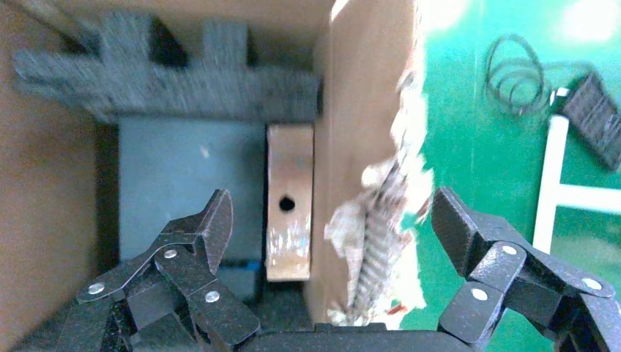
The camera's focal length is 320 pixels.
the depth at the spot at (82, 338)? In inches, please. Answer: 2.9 inches
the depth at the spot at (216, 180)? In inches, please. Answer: 14.7 inches
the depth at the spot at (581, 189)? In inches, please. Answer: 14.6 inches
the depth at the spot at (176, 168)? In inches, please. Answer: 14.5 inches
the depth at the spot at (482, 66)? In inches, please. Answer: 13.2 inches
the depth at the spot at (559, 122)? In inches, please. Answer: 13.9 inches
